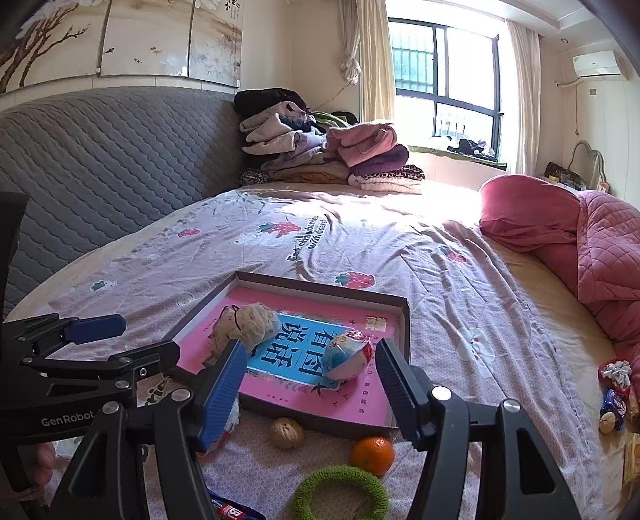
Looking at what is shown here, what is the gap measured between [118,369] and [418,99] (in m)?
3.64

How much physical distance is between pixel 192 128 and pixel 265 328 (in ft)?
3.64

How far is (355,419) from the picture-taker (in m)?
0.22

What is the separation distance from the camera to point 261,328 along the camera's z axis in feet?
0.98

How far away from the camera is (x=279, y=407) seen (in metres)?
0.21

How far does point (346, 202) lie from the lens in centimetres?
86.7

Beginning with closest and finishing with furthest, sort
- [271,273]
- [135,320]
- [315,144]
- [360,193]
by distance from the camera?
[135,320], [271,273], [360,193], [315,144]

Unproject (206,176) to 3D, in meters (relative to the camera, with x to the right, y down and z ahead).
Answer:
(-0.540, -0.410, 1.106)

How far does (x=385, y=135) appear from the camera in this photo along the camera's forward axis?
1.09 m

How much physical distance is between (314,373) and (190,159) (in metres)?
1.09

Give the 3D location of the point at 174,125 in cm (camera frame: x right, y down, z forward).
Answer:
(-62.0, -59.5, 87.3)

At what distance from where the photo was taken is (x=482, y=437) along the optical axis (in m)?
0.06

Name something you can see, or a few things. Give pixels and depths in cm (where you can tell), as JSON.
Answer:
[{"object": "walnut", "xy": [287, 432], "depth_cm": 19.1}, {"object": "green fuzzy ring", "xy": [340, 496]}]

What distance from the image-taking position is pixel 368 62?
2001 millimetres

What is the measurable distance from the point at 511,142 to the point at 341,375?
10.340 ft

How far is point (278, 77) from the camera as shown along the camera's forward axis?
81.26 inches

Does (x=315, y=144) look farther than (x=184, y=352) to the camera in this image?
Yes

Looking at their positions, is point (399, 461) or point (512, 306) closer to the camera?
point (399, 461)
